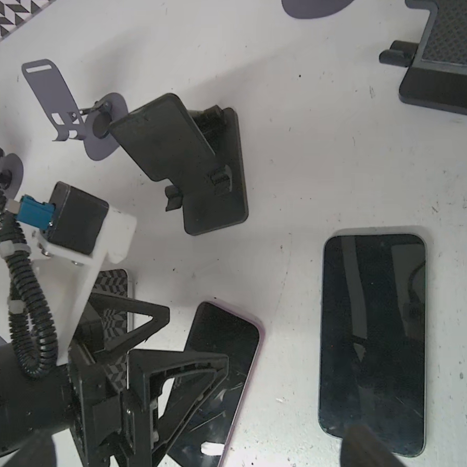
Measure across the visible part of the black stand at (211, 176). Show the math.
Physical size: about 13.2 cm
Endpoints: (155, 100), (244, 220)
Size in the image = sqrt((244 - 155)^2 + (220 - 100)^2) = 149 px
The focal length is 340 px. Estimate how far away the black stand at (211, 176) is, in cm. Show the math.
Distance from the camera = focal length * physical size / size in the image = 340 * 13.2 / 149 = 30.1 cm
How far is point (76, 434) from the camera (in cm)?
20.3
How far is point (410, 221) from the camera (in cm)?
26.2
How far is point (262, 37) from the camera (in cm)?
35.4
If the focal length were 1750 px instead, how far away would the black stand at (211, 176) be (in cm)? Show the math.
Distance from the camera = focal length * physical size / size in the image = 1750 * 13.2 / 149 = 155.0 cm
